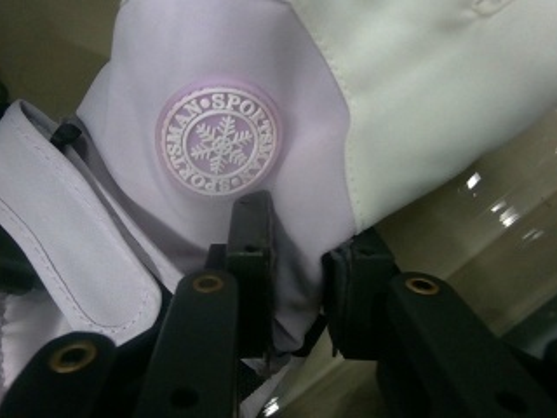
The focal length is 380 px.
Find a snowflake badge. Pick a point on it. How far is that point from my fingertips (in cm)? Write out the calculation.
Where the fingertips would meet: pixel (284, 237), depth ≈ 11.2 cm
Snowflake badge: pixel (218, 126), depth ≈ 8.0 cm
Forward = object depth - fingertip depth = 8.0 - 11.2 = -3.2 cm
Right of the fingertips ≈ -1.7 cm
Down from the fingertips ≈ -2.6 cm
Distance = sqrt(forward^2 + right^2 + down^2) = sqrt((-3.2)^2 + (-1.7)^2 + (-2.6)^2) = 4.5 cm
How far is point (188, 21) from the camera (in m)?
0.076
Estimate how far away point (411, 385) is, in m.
0.062
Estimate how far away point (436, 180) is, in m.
0.083
